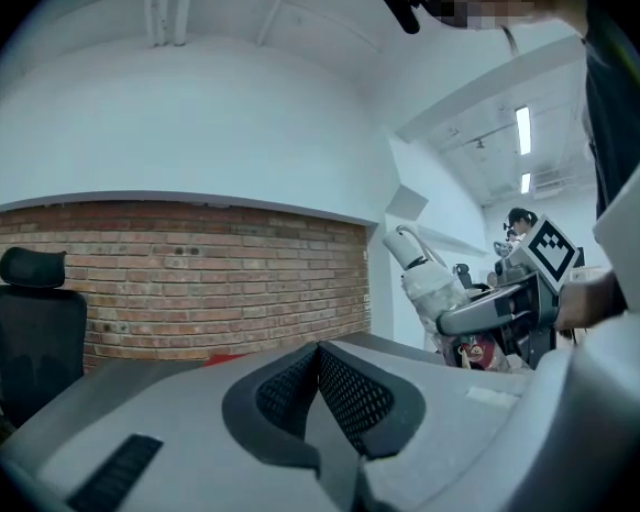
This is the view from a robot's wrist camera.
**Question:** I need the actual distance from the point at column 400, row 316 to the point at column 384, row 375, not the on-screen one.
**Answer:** Best guess: 1.158m.

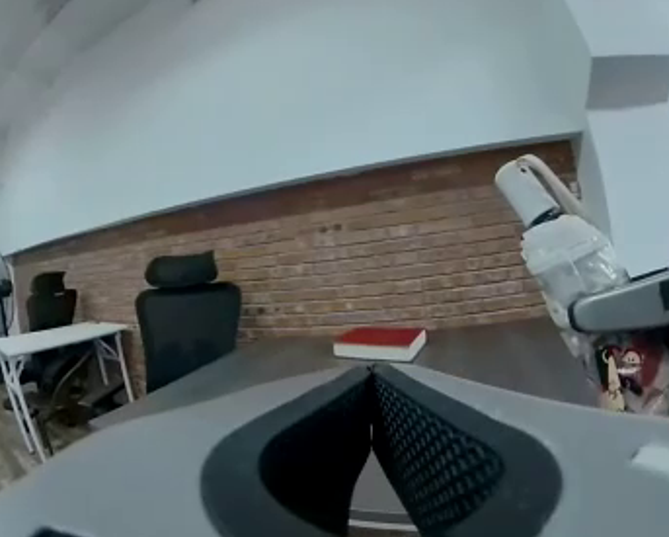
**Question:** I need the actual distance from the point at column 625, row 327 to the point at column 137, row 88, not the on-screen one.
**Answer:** Best guess: 2.512m.

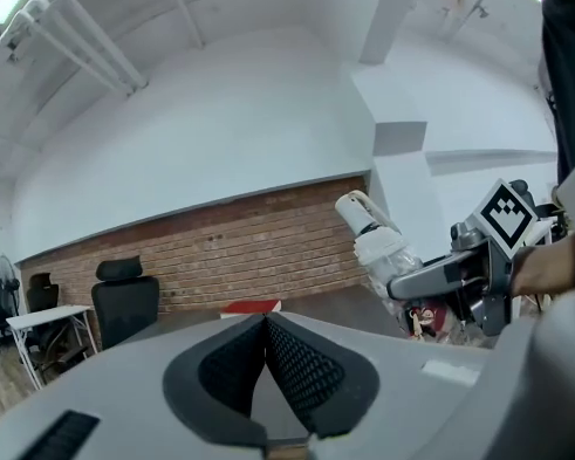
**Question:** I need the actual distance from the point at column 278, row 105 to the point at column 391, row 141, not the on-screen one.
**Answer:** Best guess: 0.808m.

